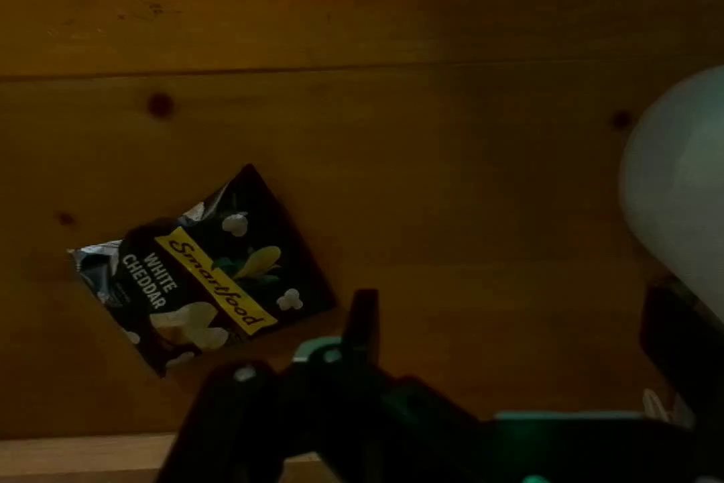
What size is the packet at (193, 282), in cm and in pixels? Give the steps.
Physical span ≈ 14.5 cm
Opposite edges: (115, 320), (297, 232)
Span in pixels = sqrt((297 - 115)^2 + (320 - 232)^2) = 202 px
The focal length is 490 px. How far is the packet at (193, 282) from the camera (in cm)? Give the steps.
Distance = focal length * physical span / span in pixels = 490 * 14.5 / 202 = 35.2 cm
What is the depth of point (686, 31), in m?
0.35
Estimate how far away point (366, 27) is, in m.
0.35
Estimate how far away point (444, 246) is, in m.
0.40
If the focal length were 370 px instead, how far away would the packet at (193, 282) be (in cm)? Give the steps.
Distance = focal length * physical span / span in pixels = 370 * 14.5 / 202 = 26.6 cm
